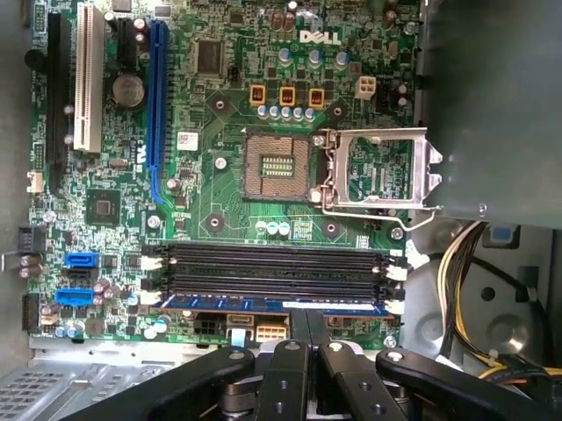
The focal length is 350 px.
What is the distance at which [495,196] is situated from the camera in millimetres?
151

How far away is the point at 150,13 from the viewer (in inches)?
8.54

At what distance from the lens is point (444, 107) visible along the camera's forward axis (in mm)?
202

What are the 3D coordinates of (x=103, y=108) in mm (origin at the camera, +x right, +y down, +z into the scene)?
(-114, -68, 219)

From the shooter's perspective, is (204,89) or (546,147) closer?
(546,147)

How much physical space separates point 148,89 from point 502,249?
0.256 m

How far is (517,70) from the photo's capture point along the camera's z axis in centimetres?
14.0

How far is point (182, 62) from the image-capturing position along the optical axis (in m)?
0.219

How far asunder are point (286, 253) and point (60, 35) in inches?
7.65

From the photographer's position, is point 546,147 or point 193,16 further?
point 193,16

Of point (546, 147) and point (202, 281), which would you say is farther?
point (202, 281)

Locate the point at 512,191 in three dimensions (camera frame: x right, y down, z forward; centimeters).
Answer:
(9.4, -0.9, 14.0)

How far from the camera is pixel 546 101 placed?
124mm

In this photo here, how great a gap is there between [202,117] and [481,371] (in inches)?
9.36

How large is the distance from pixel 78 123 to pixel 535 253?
12.23 inches

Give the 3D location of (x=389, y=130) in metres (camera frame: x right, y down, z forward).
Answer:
(0.063, -0.050, 0.204)

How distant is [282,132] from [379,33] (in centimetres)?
8.9

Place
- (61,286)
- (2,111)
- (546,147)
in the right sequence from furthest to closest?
(61,286) → (2,111) → (546,147)

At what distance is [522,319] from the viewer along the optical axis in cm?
24.1

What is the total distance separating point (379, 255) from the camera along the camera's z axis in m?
0.218

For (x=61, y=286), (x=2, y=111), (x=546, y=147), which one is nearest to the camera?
(x=546, y=147)

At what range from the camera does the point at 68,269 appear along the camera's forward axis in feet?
0.721

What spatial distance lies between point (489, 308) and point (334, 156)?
0.154 metres
